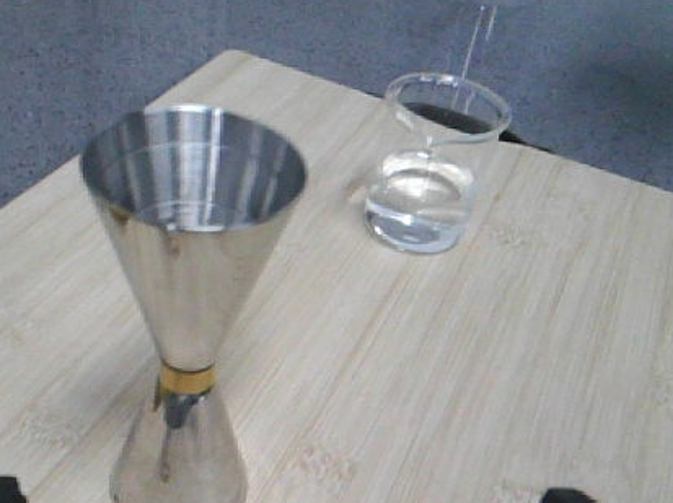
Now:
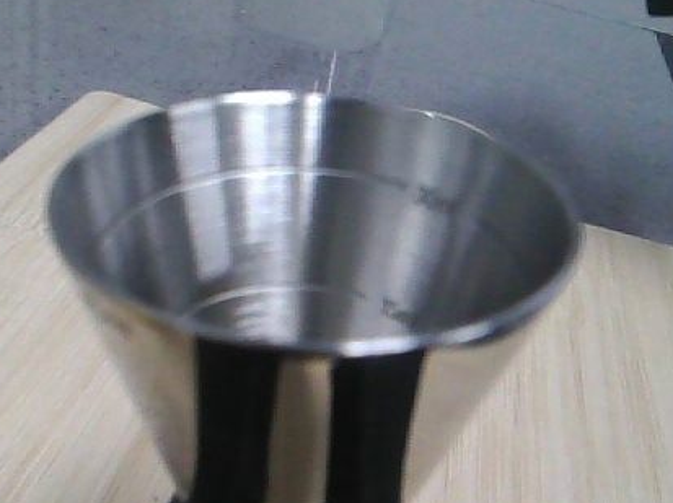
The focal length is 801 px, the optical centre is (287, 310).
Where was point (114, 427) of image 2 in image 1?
hidden
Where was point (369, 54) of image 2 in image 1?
[484, 19]
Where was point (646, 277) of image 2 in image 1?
[660, 224]
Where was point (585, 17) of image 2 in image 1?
out of view
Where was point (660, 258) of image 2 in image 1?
out of view
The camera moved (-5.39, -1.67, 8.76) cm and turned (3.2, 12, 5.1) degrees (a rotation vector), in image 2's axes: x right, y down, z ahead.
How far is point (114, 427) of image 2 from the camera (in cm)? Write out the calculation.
Same point in image 1: hidden, so can't triangulate
Estimated depth ~ 21.0 cm
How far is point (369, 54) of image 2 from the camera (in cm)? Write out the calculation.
Same point in image 1: (484, 19)
Lens distortion: small
Corrected for the turn = (484, 19) rotated by (-3.2, -12, -5.1) degrees = (287, 67)
Parallax in x = 287 - 369 = -82 px
Pixels from centre = 287 - 287 = 0 px
Depth = (focal length * move right - pixels from centre * move ahead) / parallax = (801 * (-5.39) - 0 * 8.76) / (-82) = (-4317.39 - 0) / (-82) = -4317.39 / (-82) = 52.7 cm
